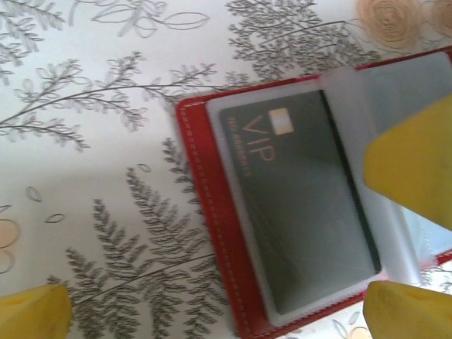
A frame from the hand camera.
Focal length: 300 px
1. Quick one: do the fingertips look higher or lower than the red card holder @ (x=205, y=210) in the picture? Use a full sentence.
The fingertips are lower in the picture.
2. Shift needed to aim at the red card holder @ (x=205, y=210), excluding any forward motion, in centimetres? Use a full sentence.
Lining up the fingers on the red card holder @ (x=205, y=210) means moving them 0.5 centimeters to the left and 1.0 centimeters up.
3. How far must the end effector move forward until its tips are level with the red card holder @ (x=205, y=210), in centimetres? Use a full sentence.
Along where the gripper points, the separation between its tips and the red card holder @ (x=205, y=210) is 3.6 centimeters.
